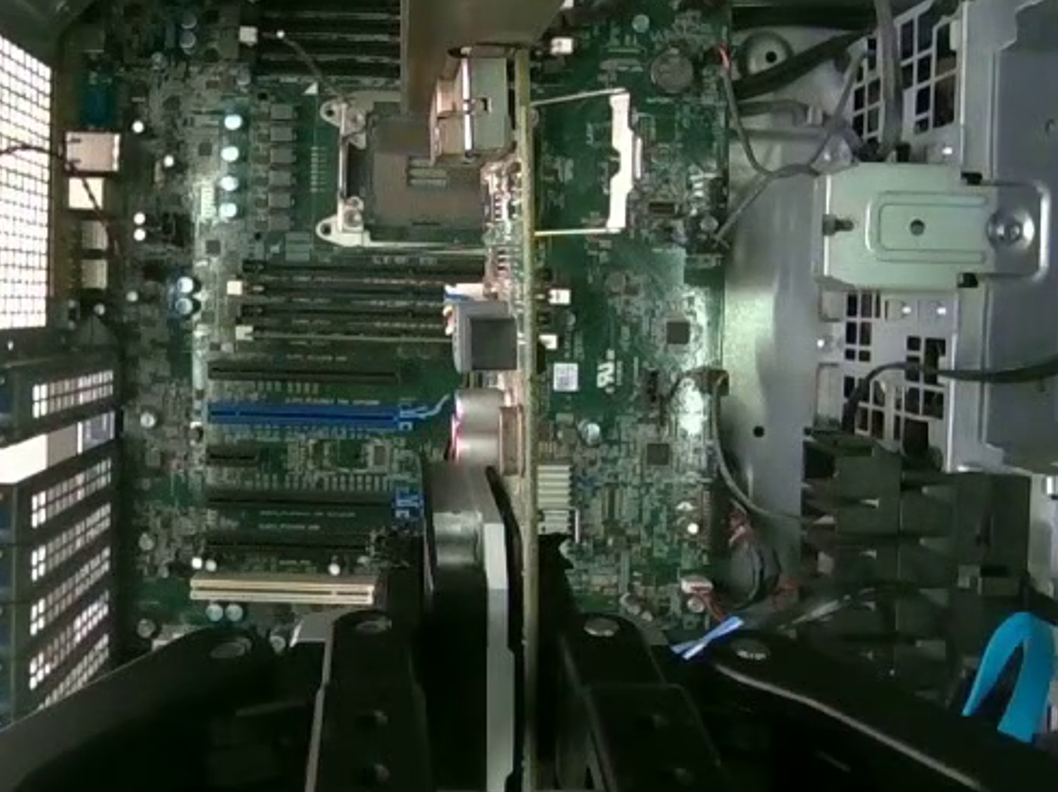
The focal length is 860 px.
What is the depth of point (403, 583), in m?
0.127
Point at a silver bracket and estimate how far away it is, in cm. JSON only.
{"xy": [905, 226], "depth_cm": 32.7}
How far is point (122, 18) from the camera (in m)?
0.403
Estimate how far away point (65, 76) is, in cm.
37.8
